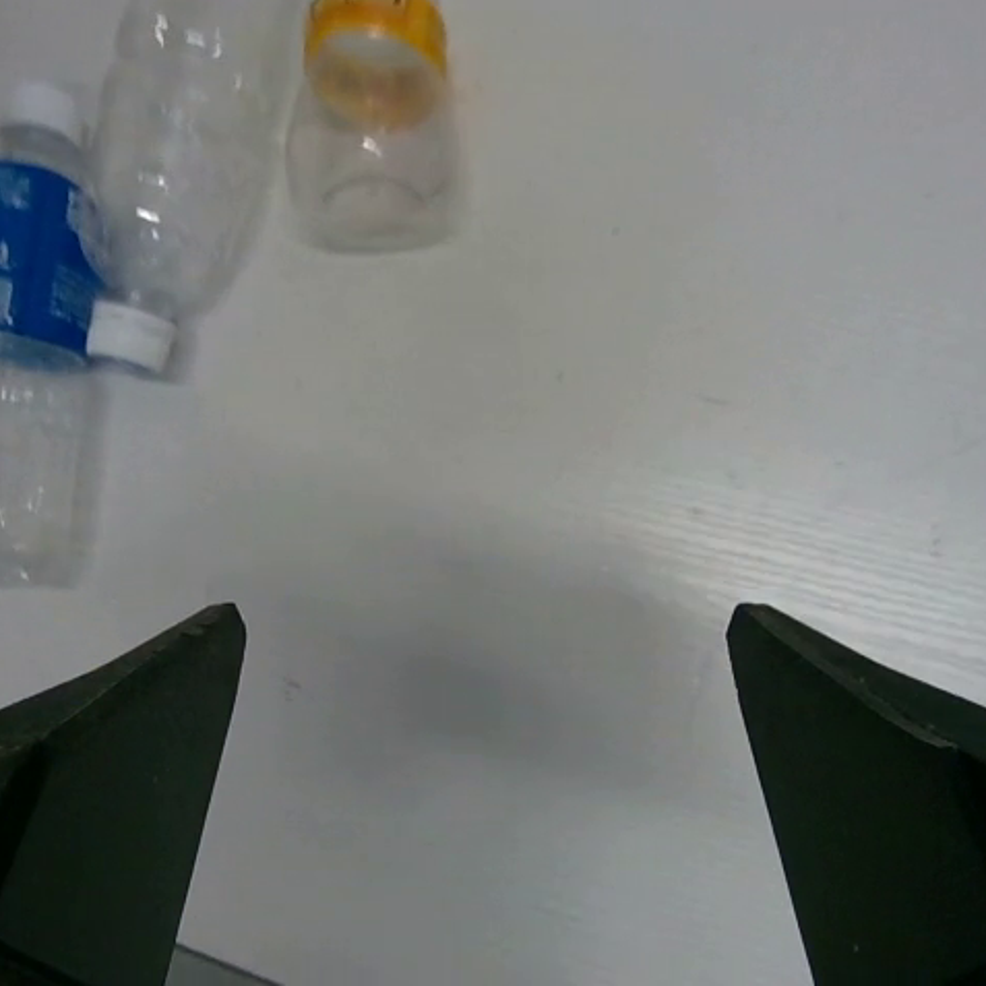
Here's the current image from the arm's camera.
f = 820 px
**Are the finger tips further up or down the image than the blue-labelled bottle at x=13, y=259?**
Down

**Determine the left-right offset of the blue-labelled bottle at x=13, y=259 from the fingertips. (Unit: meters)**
Left 0.183 m

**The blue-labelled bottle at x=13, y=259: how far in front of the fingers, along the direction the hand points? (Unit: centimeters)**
19.7 cm

